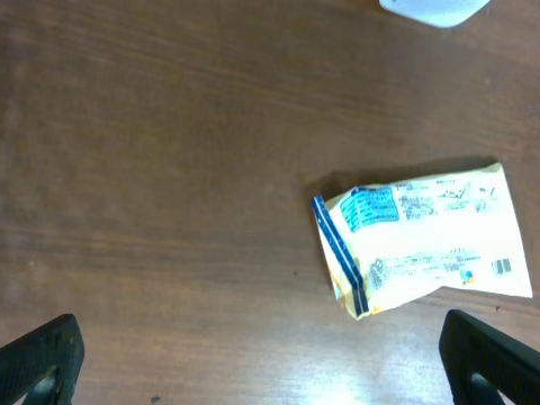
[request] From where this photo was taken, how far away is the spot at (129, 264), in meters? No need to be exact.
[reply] It's about 0.32 meters away.
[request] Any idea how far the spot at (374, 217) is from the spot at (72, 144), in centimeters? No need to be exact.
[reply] Just about 27 centimeters.
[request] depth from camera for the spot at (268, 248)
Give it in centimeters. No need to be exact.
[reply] About 35 centimeters from the camera.
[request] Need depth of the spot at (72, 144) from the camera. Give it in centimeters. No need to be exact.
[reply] I'd estimate 30 centimeters.
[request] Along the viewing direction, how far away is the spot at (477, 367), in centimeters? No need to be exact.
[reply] I'd say 8 centimeters.
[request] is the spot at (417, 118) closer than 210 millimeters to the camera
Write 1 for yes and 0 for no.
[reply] 0
